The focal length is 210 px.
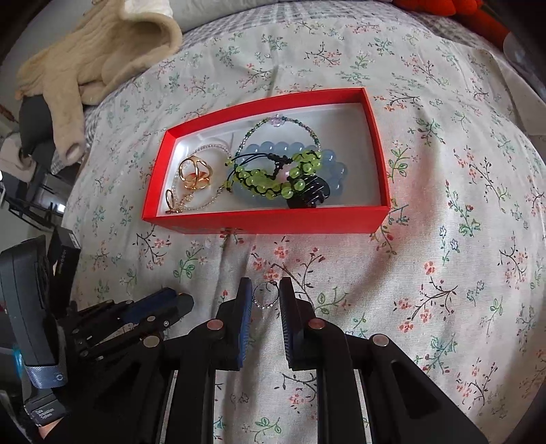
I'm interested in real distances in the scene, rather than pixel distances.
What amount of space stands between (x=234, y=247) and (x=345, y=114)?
0.461ft

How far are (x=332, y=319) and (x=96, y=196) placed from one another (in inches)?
16.08

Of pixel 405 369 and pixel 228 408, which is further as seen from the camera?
pixel 228 408

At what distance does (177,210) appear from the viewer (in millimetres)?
167

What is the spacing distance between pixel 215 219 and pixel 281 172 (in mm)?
53

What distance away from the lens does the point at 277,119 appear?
13.8 cm

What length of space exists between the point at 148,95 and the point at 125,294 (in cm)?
41.4

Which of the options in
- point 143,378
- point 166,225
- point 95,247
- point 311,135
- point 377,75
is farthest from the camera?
point 95,247

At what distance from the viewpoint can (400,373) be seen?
47 millimetres

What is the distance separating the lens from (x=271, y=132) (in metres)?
0.142

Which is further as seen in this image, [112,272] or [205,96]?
[205,96]

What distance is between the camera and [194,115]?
0.871ft

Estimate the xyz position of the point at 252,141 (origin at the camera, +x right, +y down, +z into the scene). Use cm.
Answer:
(-1.1, -6.6, 14.5)

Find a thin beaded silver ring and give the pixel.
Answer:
(266,296)

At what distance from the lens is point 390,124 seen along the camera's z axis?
15.9 cm

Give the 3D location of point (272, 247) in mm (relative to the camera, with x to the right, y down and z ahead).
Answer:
(4, 12, 167)

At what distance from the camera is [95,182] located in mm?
303

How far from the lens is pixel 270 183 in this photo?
0.117 m
